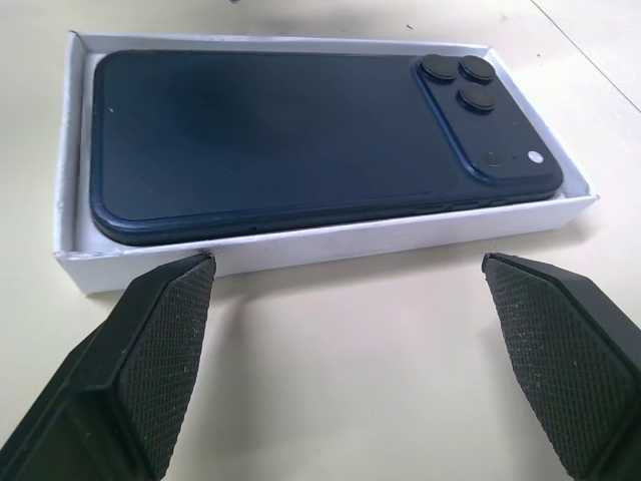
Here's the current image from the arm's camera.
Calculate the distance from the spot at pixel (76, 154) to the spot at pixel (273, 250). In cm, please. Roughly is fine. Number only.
6
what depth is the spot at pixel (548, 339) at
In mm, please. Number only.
74
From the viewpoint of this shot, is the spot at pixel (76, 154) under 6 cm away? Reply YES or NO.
NO
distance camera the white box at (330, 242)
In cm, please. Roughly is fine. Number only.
11
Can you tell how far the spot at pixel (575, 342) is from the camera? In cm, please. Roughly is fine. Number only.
7
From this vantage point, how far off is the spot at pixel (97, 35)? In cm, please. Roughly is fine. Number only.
14
